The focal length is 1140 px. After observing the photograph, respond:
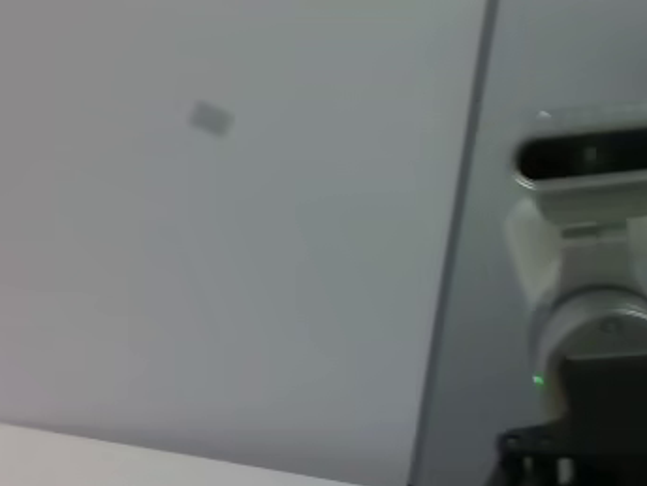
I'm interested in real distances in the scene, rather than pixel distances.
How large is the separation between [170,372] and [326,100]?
0.241m

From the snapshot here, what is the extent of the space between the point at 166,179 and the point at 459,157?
0.226 meters

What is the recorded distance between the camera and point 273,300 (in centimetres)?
89.0

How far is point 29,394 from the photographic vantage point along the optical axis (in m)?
0.908

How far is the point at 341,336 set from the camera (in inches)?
35.05

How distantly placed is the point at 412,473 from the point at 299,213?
22.3 cm

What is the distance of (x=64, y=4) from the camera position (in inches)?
34.76

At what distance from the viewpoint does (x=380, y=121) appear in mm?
875

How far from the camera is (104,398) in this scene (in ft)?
2.971

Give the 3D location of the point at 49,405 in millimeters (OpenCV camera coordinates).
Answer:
(-209, 125, 908)

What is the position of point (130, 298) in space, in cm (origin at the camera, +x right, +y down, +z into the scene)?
(-14.7, 4.2, 89.6)

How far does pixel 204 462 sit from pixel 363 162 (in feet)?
0.839

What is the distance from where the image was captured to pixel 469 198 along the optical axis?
88.1 cm

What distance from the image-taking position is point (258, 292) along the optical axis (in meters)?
0.890

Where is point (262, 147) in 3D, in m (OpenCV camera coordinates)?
(-0.047, -0.073, 0.881)

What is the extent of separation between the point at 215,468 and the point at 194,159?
23.2 centimetres

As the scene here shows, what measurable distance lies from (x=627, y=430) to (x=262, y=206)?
0.477m

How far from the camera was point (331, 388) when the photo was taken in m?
0.895
